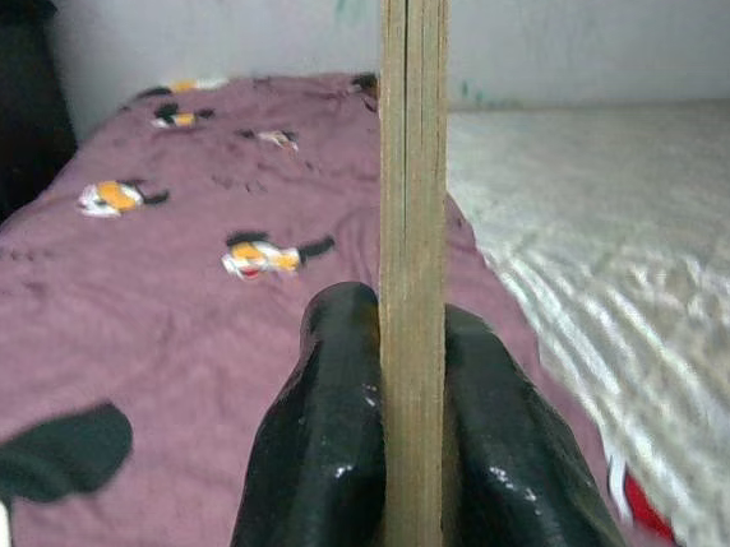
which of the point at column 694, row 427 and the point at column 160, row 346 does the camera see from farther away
The point at column 160, row 346
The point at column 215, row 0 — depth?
116.5 centimeters
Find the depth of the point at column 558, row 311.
53.7 centimeters
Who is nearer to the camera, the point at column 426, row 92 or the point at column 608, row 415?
The point at column 426, row 92
